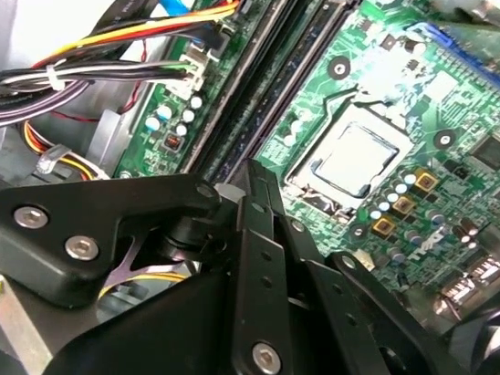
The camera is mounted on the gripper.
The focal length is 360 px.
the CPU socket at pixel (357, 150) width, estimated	6.5 cm
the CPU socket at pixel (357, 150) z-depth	20.4 cm
